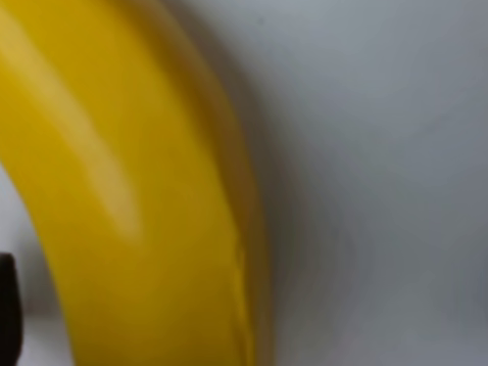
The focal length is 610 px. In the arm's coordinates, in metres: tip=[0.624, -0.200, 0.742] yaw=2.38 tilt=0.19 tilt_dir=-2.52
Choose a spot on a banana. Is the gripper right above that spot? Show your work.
Banana: at (109, 126)
Spot straight below the gripper: (268, 283)
Gap right in the picture: about -0.025 m
Gap up in the picture: about 0.036 m
Picture right, in the arm's axes = (cos(yaw), sin(yaw)) = (cos(2.38), sin(2.38)) = (-0.724, 0.690)
Picture up, in the arm's axes = (-sin(yaw), cos(yaw)) = (-0.690, -0.724)
Move = gap right * picture right + gap up * picture up = -0.025 * (-0.724, 0.690) + 0.036 * (-0.690, -0.724) = (-0.007, -0.043) m
Goal = tip + move = (0.624, -0.200) + (-0.007, -0.043) = (0.617, -0.243) m
Length of the move = sqrt((-0.007)^2 + (-0.043)^2) = 0.044 m
Lined up (within 0.02 m)? 0.044 >= 0.02, so no
